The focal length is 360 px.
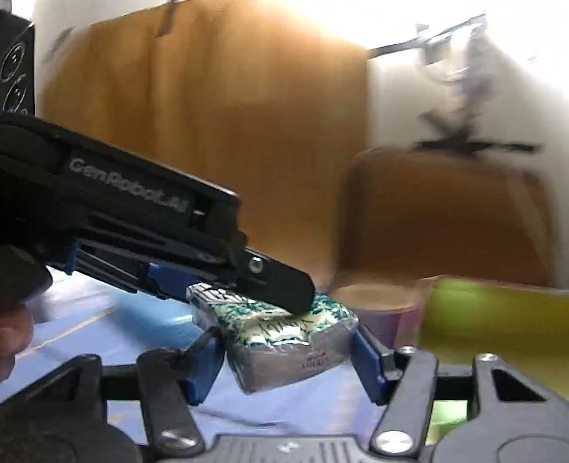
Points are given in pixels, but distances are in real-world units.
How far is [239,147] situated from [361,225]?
25.6 centimetres

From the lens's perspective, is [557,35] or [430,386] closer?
[430,386]

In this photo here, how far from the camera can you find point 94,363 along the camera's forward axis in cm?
7.9

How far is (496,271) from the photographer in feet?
1.66

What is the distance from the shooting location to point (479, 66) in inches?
19.32

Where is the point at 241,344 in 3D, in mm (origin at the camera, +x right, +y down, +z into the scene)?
(-14, 37, 115)

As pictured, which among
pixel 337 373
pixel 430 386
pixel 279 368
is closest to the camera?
pixel 430 386

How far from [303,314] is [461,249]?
48.3cm

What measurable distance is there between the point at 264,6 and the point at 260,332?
65.2cm

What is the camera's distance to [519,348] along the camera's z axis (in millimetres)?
328

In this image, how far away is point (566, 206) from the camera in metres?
0.53

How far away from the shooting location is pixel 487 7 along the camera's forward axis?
0.50 m

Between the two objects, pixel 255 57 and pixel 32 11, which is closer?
pixel 255 57

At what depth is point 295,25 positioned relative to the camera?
1.905ft

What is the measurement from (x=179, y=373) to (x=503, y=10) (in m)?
0.75

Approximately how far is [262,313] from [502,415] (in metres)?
0.09

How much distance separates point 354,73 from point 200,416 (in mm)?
555

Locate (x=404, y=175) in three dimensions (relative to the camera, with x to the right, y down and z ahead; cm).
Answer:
(19.3, -9.1, 55.9)

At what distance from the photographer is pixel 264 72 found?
23.88 inches

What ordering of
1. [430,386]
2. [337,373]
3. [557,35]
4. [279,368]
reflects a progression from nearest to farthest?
1. [430,386]
2. [279,368]
3. [337,373]
4. [557,35]

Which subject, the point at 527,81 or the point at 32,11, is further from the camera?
the point at 32,11

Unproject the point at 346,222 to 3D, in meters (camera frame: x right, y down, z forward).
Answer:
(0.102, -0.015, 0.601)

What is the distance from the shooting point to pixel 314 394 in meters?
0.28
